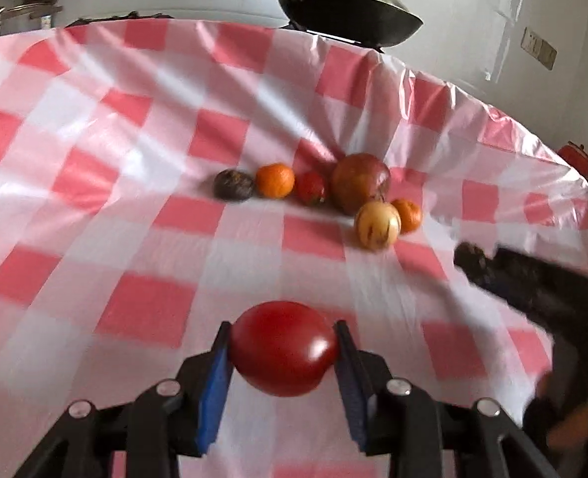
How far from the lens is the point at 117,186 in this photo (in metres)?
0.252

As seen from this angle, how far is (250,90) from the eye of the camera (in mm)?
288

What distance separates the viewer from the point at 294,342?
0.103m

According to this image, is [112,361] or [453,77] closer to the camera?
[112,361]

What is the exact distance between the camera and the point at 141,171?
0.268 meters

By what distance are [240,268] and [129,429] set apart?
172 millimetres

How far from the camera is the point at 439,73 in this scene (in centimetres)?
105.9

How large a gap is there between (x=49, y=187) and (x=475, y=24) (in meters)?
1.476

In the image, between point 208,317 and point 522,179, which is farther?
point 522,179

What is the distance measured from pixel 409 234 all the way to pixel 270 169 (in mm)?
170

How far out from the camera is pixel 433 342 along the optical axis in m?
0.209

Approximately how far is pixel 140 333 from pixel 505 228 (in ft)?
1.400

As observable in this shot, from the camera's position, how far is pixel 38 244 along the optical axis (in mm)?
186

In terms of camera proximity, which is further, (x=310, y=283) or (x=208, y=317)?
(x=310, y=283)

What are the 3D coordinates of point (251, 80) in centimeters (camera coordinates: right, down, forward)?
(-4.2, -16.3, 28.2)

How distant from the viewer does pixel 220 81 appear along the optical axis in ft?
0.922

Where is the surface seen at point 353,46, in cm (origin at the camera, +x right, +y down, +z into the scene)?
(6.0, -19.3, 25.9)

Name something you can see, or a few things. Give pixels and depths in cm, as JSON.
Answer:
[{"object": "red tomato", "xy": [284, 349], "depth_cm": 10.1}, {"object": "pan", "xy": [349, 10], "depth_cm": 41.5}, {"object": "cloth", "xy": [88, 186], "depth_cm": 22.7}]
